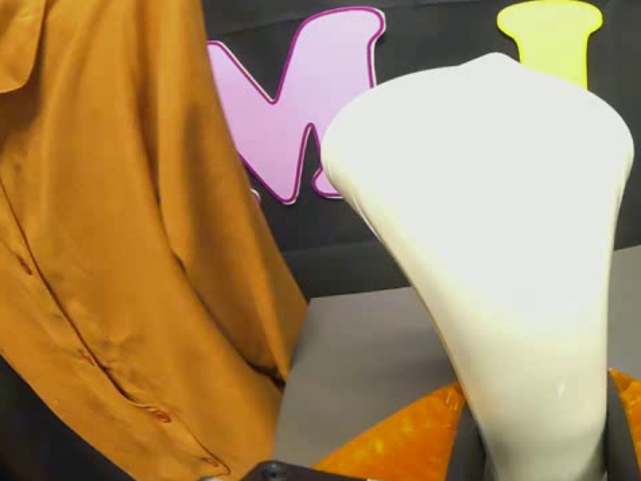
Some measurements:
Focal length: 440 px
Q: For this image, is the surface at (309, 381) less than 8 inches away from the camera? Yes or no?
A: no
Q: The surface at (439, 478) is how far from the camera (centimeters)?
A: 8.6 centimeters
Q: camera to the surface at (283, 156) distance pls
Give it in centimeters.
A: 65.3 centimeters
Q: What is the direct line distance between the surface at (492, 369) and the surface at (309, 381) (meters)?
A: 0.240 meters
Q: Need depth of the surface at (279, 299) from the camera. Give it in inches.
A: 13.9 inches
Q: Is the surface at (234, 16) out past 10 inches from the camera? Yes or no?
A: yes
